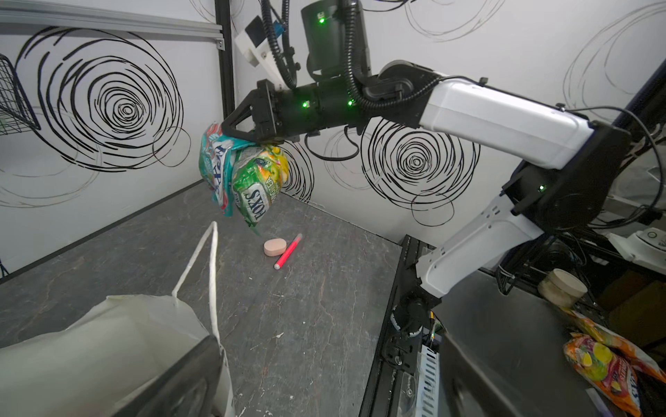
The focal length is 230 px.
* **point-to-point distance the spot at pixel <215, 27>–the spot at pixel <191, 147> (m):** 0.342
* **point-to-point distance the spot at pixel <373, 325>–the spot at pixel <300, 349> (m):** 0.170
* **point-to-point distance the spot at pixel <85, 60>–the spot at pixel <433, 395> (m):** 0.933
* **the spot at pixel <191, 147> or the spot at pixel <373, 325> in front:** spot at pixel <373, 325>
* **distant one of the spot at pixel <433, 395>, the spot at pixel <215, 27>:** spot at pixel <215, 27>
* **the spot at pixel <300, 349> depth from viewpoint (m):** 0.458
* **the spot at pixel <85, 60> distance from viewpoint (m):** 0.482
